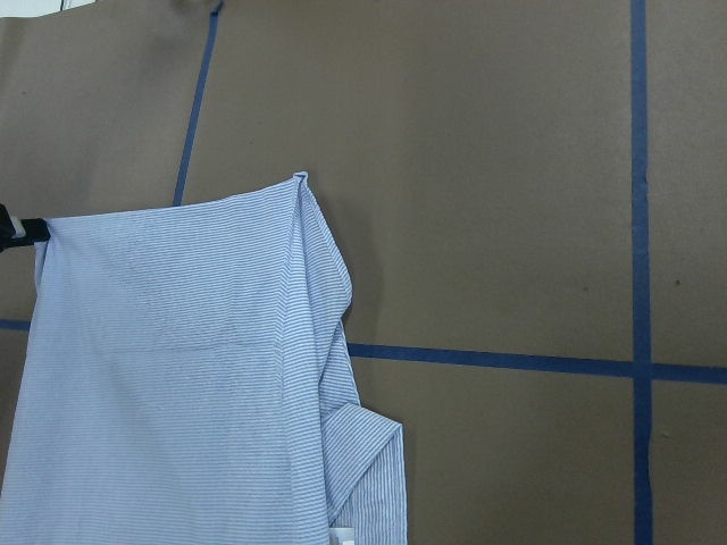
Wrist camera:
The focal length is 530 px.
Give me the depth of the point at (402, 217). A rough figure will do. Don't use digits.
Forty-one centimetres.

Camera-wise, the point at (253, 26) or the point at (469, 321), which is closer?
The point at (469, 321).

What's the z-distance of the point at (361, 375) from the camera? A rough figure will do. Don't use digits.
Thirty-nine centimetres.

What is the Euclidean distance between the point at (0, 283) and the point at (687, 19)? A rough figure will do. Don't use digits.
Sixty-eight centimetres.

